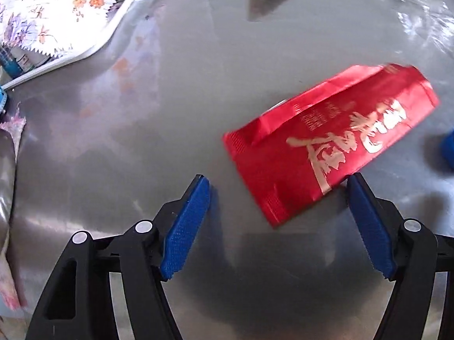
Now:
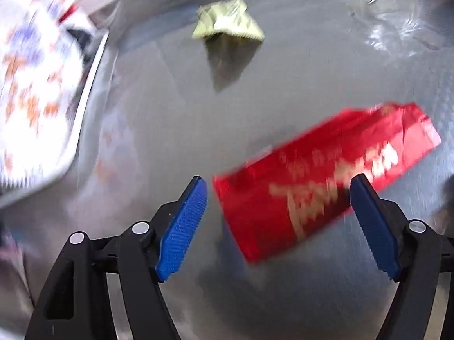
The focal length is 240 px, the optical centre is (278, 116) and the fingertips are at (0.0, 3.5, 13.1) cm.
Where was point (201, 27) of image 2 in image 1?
out of view
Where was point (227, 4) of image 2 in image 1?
out of view
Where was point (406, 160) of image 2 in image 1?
[412, 116]
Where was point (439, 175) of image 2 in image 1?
[435, 134]
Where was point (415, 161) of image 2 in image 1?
[420, 119]
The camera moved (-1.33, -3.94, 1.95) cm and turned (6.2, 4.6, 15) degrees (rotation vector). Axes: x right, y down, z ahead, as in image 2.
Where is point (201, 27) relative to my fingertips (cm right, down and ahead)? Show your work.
Match in image 1: out of view, so can't triangulate
Depth: about 19.2 cm
Right of the camera: about -6.7 cm
Down from the camera: about -7.8 cm
From the fingertips = (right, down, depth) - fingertips = (-6.7, -7.8, 19.2) - (0.0, 3.5, 13.1) = (-6.7, -11.3, 6.1) cm
Is that point where the fingertips would close? no
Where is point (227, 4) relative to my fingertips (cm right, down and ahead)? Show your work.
Match in image 1: out of view, so can't triangulate
Depth: about 22.0 cm
Right of the camera: about -5.1 cm
Down from the camera: about -11.3 cm
From the fingertips = (right, down, depth) - fingertips = (-5.1, -11.3, 22.0) - (0.0, 3.5, 13.1) = (-5.1, -14.8, 8.9) cm
Is that point where the fingertips would close? no
